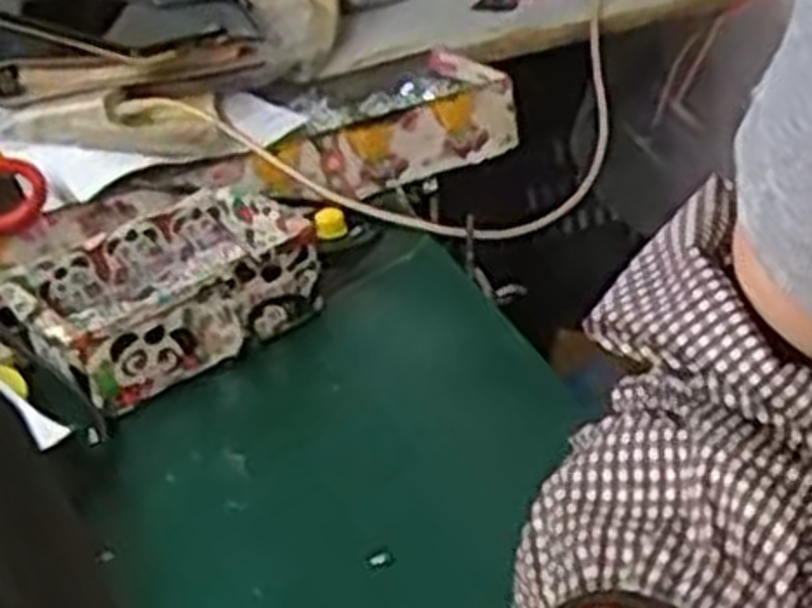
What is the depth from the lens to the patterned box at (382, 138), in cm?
86.7
